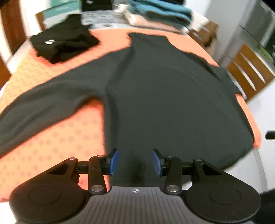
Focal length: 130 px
distance from camera to point column 140, row 77? Use inches. Answer in JSON.
Answer:
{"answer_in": 11.6}
distance from camera to the orange patterned table at column 56, row 143? Use inches. Answer in JSON.
Answer:
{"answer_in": 7.7}
distance from camera to the folded black garment at column 63, row 45? Use inches. Answer in JSON.
Answer:
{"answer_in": 11.0}
distance from camera to the dark long-sleeved shirt at column 163, row 96? Use inches. Answer in JSON.
Answer:
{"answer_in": 10.9}
distance from camera to point column 208, row 182? Use inches. Answer in JSON.
Answer:
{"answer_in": 2.4}
distance from camera to point column 60, row 33? Use inches. Answer in JSON.
Answer:
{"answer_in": 12.9}
Compare point column 34, row 70 with point column 60, row 150: which one is closer to the camera? Answer in JSON.
Answer:
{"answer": "point column 60, row 150"}
Based on this photo, what's the distance between the dark long-sleeved shirt at column 163, row 96 and the orange patterned table at column 56, row 143? Use inches. Answer in JSON.
Answer:
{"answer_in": 9.2}
